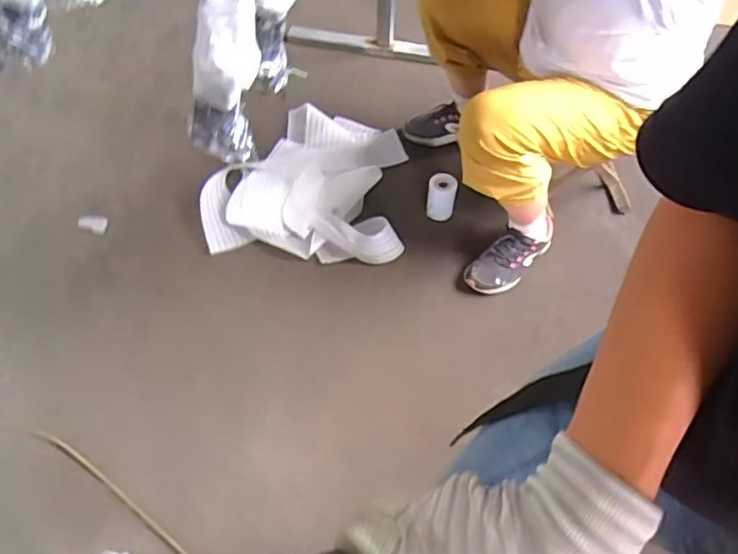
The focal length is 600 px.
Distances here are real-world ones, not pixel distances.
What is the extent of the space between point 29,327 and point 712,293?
140.9 cm

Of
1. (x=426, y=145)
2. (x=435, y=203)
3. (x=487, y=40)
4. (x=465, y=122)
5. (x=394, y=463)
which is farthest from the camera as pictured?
(x=426, y=145)

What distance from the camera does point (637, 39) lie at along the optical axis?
3.519 feet

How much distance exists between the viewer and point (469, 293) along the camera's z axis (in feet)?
4.583

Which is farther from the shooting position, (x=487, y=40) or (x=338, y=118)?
(x=338, y=118)

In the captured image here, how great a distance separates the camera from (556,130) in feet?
3.699

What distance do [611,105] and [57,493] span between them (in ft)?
4.198

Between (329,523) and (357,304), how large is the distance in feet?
1.549

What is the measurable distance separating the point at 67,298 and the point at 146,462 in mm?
464

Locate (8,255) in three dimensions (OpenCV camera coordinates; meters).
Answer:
(-0.876, -0.052, 1.458)

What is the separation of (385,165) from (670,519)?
4.441 ft

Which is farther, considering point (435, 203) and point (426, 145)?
point (426, 145)

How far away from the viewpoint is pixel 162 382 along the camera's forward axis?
49.31 inches

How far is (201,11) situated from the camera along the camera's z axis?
67.4 cm

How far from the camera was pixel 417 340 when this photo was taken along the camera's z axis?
1327 millimetres

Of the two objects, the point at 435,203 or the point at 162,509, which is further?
the point at 435,203

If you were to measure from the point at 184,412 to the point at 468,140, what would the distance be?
77.5 cm

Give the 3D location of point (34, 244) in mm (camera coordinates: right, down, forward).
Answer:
(-821, -79, 1472)

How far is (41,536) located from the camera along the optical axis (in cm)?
107.0

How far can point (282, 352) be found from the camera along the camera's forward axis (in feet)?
4.294

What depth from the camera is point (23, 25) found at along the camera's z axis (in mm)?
807

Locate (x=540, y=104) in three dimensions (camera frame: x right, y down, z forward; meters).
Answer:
(0.316, -0.317, 1.108)

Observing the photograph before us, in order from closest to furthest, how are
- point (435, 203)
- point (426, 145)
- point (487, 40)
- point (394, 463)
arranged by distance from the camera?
point (394, 463)
point (487, 40)
point (435, 203)
point (426, 145)
